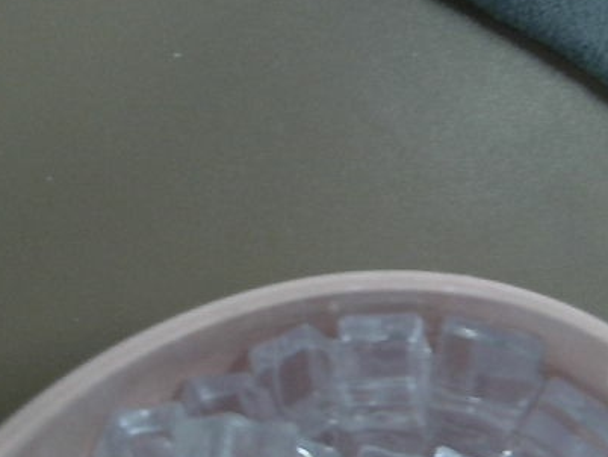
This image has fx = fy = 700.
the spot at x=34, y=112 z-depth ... 21.8 centimeters
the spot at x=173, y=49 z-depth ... 22.4 centimeters
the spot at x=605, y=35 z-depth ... 22.9 centimeters
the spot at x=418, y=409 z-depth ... 15.9 centimeters
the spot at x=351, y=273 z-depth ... 23.0 centimeters
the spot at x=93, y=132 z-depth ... 22.0 centimeters
